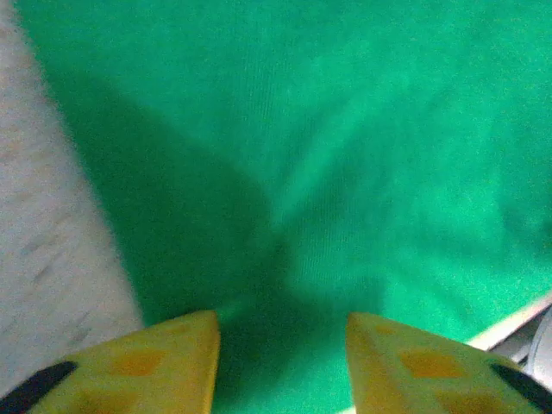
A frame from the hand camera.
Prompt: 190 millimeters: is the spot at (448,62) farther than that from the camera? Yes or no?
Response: No.

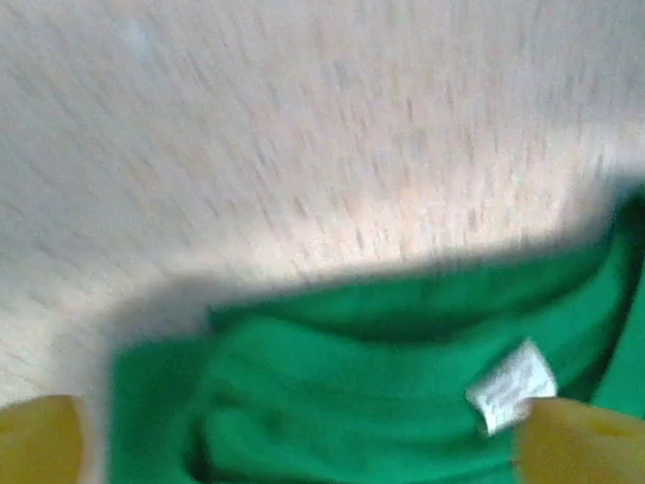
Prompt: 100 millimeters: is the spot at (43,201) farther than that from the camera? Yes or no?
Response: Yes.

